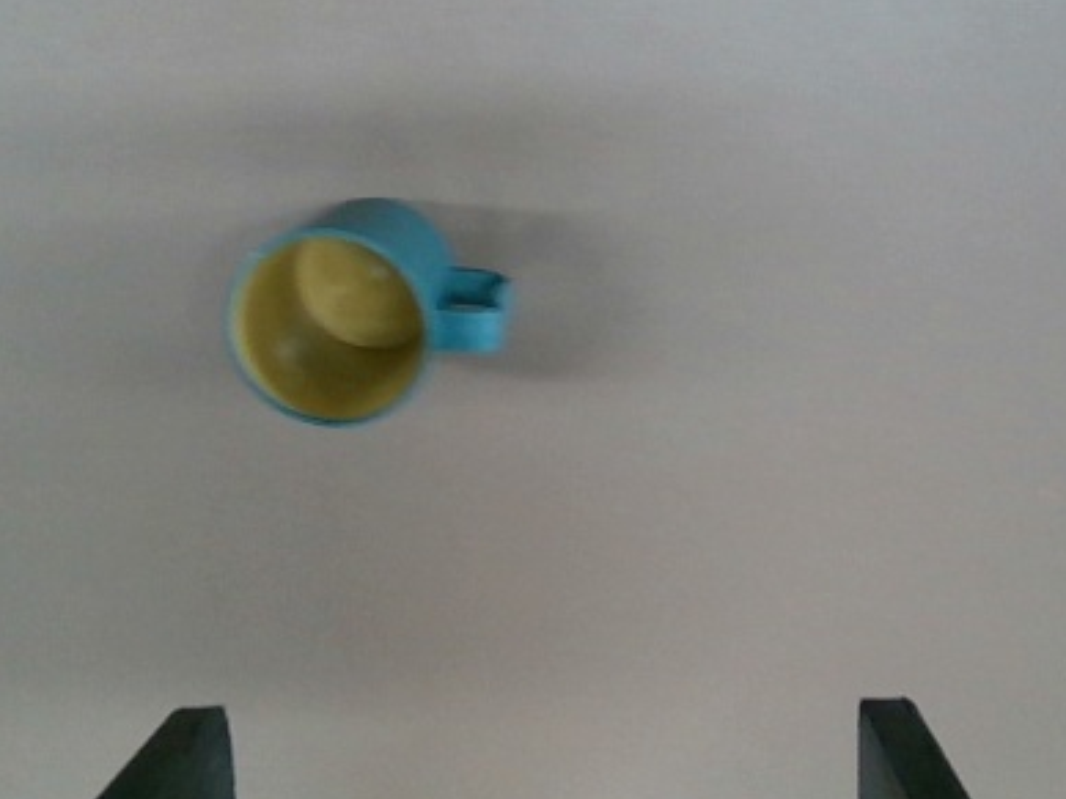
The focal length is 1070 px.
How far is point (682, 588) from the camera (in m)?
0.555
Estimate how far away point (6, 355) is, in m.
0.521
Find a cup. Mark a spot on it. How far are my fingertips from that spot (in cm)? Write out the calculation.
Where the fingertips would meet: pixel (546, 720), depth ≈ 16.4 cm
Cup: pixel (344, 303), depth ≈ 49.2 cm
Forward = object depth − fingertip depth = 49.2 − 16.4 = 32.8 cm
Right of the fingertips ≈ -11.5 cm
Down from the fingertips ≈ -7.4 cm
Distance = √(forward² + right² + down²) = √(32.8² + (-11.5)² + (-7.4)²) = 35.5 cm
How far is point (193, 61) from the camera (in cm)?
48.0
